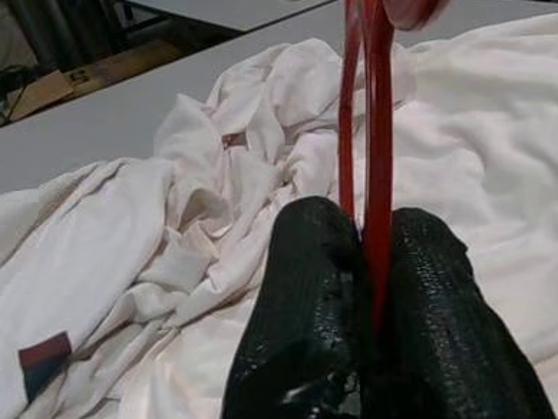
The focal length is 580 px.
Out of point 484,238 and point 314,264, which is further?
point 484,238

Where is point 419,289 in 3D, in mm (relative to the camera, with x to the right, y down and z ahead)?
(17, 10, 70)

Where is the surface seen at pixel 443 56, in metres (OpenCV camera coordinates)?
(0.115, -0.106, 0.395)

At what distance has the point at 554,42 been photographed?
1.211 ft

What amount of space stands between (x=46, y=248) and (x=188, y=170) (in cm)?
9.1

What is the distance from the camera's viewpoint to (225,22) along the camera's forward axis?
0.864m

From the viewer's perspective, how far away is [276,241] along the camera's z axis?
0.082m

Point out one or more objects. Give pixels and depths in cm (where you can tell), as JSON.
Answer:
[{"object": "grey table", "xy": [42, 144]}, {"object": "red hanger", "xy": [380, 108]}, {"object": "crumpled white garment", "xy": [544, 167], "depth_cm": 29.4}]

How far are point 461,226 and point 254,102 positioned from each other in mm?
215

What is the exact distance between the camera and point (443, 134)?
1.171 ft

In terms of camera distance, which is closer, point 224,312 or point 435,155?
point 224,312

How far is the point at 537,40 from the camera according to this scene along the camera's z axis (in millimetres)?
374

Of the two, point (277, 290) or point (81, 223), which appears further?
point (81, 223)

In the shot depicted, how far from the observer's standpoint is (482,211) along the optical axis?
30.1cm

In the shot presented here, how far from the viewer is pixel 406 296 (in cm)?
7.1

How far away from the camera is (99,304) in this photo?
0.281 m

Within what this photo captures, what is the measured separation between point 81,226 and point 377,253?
0.282 metres

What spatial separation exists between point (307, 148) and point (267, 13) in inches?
20.96
